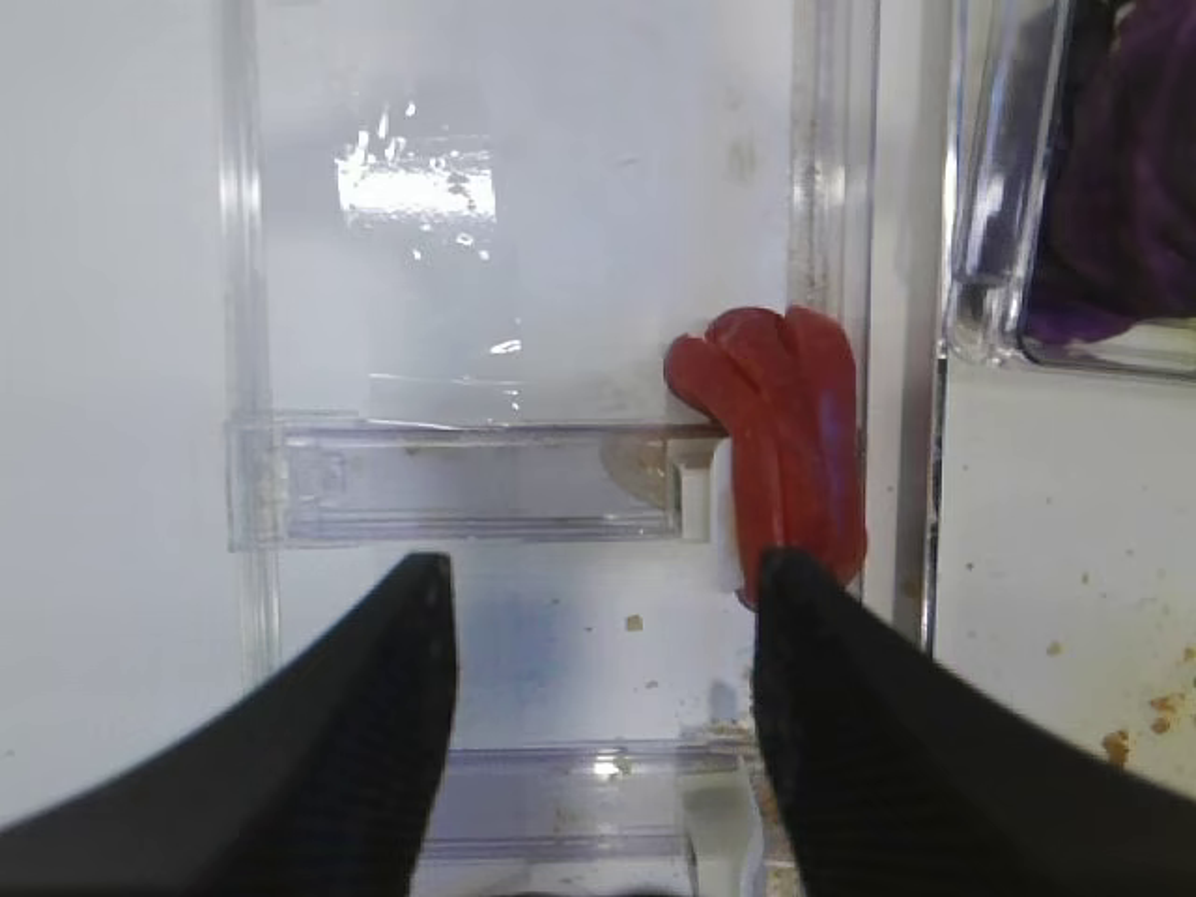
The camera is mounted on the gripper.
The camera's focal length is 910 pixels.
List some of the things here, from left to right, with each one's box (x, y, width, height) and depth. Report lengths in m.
1. clear plastic container: [221, 0, 655, 865], 0.269 m
2. clear plastic container: [413, 744, 385, 153], 0.289 m
3. red rubber object: [665, 308, 202, 299], 0.221 m
4. clear plastic container: [944, 0, 252, 377], 0.222 m
5. purple cloth: [1026, 0, 170, 344], 0.243 m

